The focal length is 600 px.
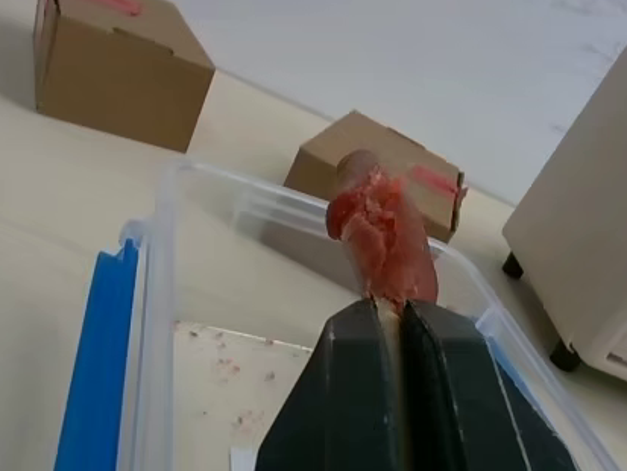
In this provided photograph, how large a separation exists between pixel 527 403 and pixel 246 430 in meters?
0.143

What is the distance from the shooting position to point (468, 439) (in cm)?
5.9

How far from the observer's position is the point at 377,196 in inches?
5.00

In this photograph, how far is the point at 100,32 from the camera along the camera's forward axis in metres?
0.343

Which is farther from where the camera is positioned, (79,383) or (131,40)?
(131,40)

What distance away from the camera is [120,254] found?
8.86 inches

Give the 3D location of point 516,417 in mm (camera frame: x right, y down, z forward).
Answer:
(22, 20, 63)

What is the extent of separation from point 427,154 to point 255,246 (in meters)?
0.201

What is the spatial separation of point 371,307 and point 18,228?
199mm

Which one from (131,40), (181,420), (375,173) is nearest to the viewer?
(375,173)

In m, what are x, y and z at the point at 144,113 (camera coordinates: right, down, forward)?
(-0.099, -0.072, 0.366)

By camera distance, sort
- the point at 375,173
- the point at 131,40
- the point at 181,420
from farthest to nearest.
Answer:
the point at 131,40 → the point at 181,420 → the point at 375,173

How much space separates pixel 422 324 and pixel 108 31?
0.319 metres

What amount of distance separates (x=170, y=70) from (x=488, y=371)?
1.075ft

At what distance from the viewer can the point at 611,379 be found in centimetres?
35.8

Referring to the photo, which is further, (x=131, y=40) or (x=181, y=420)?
(x=131, y=40)

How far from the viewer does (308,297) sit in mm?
287

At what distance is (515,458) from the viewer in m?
0.058

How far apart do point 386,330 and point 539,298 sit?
34.6cm

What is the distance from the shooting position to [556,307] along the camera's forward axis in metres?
0.376

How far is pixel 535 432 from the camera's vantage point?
6.2 cm

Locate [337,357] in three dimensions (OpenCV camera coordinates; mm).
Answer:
(3, 15, 70)
